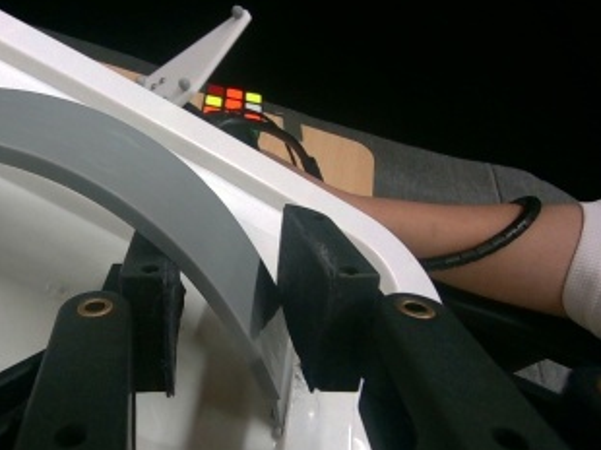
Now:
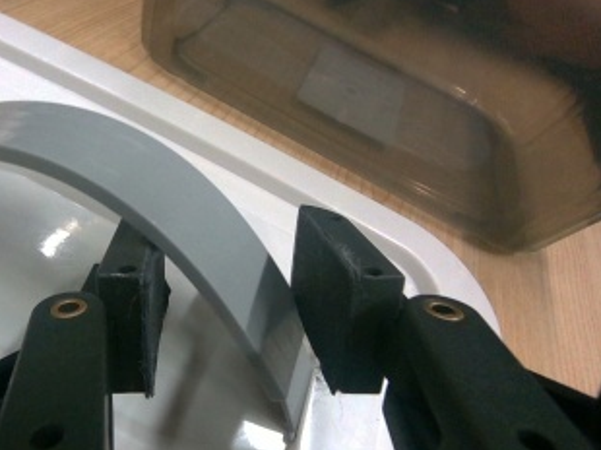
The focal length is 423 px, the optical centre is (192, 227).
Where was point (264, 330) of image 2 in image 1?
on the gripper
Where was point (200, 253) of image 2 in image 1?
moved
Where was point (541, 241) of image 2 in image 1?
out of view
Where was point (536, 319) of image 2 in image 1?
out of view
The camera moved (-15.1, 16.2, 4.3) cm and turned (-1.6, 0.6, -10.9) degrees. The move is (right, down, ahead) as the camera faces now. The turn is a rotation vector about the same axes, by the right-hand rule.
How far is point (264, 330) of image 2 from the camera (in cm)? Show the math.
Same point in image 1: it moves with the camera, so can't triangulate
Depth ≈ 8.1 cm
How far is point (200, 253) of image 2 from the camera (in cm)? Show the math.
Same point in image 1: it moved, so can't triangulate
Depth ≈ 7.3 cm
